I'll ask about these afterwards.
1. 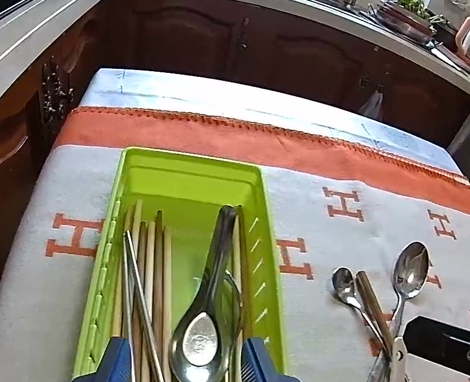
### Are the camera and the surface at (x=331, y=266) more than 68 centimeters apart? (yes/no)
no

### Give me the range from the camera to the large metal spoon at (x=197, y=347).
20.9 centimeters

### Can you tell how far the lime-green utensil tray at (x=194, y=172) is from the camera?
29.5 centimeters

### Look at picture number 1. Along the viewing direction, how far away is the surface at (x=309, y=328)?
25.1 centimeters

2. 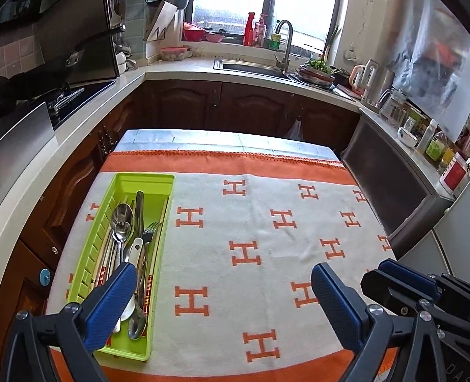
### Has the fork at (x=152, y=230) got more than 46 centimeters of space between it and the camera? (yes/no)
no

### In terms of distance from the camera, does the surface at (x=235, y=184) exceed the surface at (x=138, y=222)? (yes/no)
yes

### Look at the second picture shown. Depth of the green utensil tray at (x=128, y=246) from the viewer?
27.6 centimeters

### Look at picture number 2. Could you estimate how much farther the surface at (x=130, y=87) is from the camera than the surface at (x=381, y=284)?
53.1 centimeters

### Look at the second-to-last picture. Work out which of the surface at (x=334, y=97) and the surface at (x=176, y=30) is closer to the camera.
the surface at (x=176, y=30)

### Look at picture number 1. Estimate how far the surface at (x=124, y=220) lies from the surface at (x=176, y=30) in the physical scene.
68.9 centimeters

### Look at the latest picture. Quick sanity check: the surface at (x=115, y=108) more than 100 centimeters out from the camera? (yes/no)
no

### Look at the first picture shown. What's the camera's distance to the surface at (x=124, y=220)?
26.8 centimeters

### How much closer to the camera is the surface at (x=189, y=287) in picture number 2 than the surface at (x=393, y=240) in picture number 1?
9.5 centimeters

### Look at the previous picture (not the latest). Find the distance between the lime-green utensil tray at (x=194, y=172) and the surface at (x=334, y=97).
78.5 centimeters

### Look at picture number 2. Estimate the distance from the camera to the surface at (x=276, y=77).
88.6 centimeters

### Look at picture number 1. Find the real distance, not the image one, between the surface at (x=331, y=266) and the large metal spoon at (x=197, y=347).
15.0 centimeters

